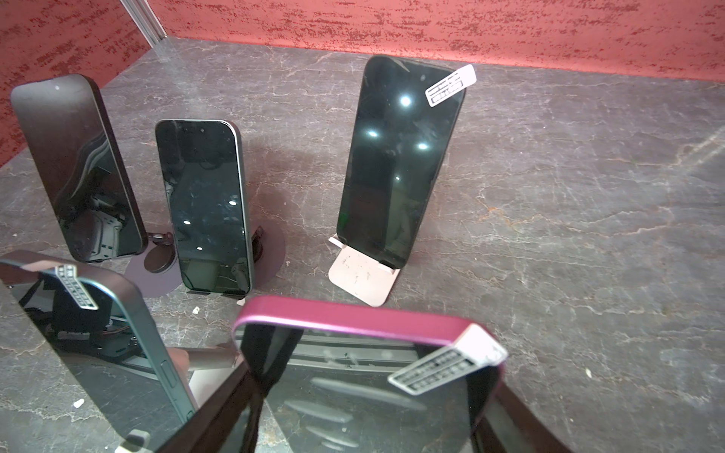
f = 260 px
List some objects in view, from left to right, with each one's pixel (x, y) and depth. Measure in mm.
- black smartphone: [64, 121]; 213 mm
- black smartphone: [100, 325]; 110 mm
- black phone stand: [156, 271]; 293 mm
- black smartphone: [202, 167]; 210 mm
- white phone stand: [205, 370]; 190 mm
- black phone stand: [268, 243]; 303 mm
- white phone stand: [370, 281]; 264 mm
- black smartphone: [400, 142]; 185 mm

